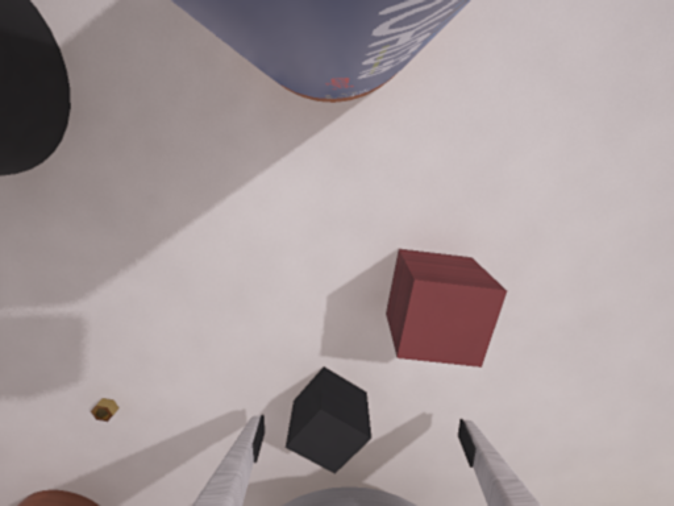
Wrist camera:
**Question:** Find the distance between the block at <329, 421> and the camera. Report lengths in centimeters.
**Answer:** 13.3 centimeters

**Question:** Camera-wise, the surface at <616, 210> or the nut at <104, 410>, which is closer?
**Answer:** The surface at <616, 210>

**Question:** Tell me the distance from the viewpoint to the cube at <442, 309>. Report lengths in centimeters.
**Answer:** 11.0 centimeters

